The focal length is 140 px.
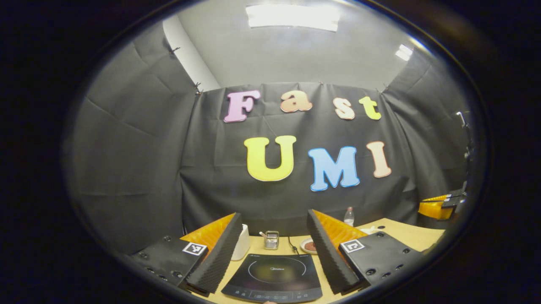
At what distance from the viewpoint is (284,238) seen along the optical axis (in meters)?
0.735

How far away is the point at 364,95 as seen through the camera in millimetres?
1115

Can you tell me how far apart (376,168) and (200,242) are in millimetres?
1174

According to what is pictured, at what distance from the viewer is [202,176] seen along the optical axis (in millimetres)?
889

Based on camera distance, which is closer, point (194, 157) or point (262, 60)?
point (194, 157)

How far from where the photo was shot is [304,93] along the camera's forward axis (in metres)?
1.117

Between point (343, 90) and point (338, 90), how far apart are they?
70mm

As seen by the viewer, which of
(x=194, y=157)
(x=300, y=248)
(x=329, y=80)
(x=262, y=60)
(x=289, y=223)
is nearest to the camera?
(x=300, y=248)

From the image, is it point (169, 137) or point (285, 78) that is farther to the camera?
point (285, 78)

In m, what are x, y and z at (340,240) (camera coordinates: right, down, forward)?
(0.054, 0.076, 0.074)

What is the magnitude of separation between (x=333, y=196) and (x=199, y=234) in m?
0.918

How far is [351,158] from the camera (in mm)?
885

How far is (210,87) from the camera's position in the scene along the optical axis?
2003 mm

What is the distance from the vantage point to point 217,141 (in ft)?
3.228

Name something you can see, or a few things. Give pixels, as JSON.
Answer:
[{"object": "wooden counter", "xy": [401, 234]}]

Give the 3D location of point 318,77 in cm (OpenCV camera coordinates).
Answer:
(98.5, -177.0, 220.7)

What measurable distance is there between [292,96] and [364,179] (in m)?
1.006

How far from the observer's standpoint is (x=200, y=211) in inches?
32.26
